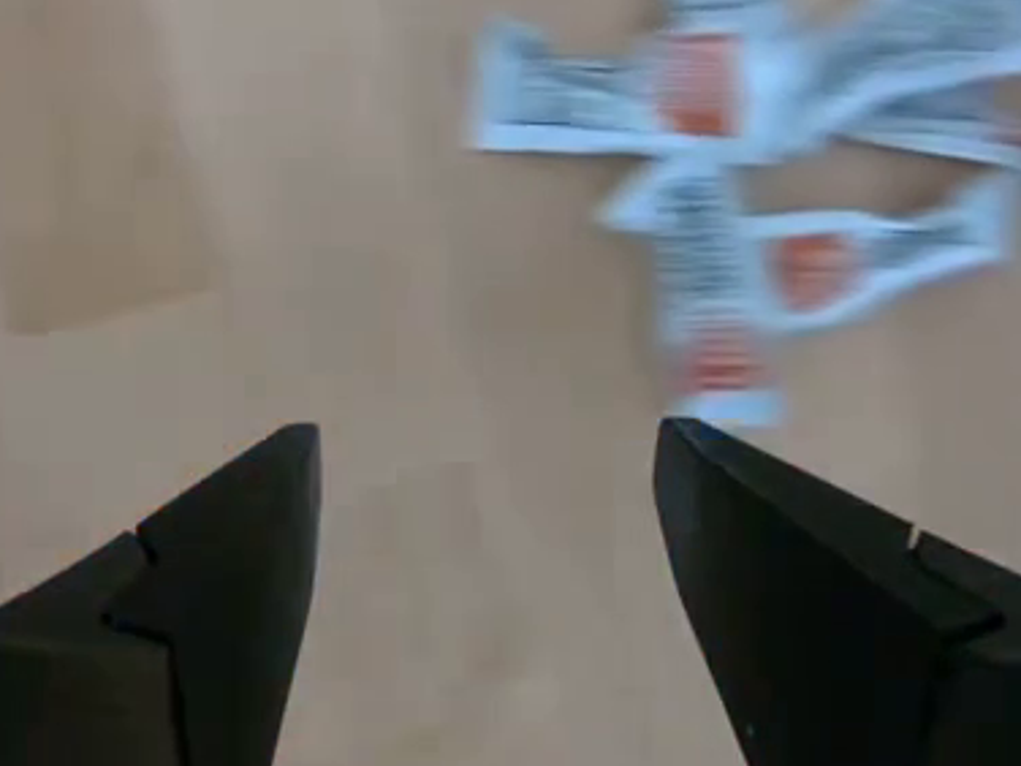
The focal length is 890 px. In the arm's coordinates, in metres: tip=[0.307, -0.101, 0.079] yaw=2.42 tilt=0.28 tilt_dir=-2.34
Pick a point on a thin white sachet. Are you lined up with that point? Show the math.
Thin white sachet: at (949, 123)
Where the gripper would land: (444, 361)
Error right in the image ≈ 0.106 m
Error up in the image ≈ 0.051 m
Image right, in the arm's axes = (cos(yaw), sin(yaw)) = (cos(2.42), sin(2.42)) = (-0.751, 0.661)
Image up, in the arm's axes = (-sin(yaw), cos(yaw)) = (-0.661, -0.751)
Move = error right * image right + error up * image up = 0.106 * (-0.751, 0.661) + 0.051 * (-0.661, -0.751) = (-0.113, 0.032) m
Target = tip + move = (0.307, -0.101) + (-0.113, 0.032) = (0.194, -0.069) m
Distance to move = sqrt((-0.113)^2 + 0.032^2) = 0.117 m
Lined up (within 0.02 m)? 0.117 >= 0.02, so no
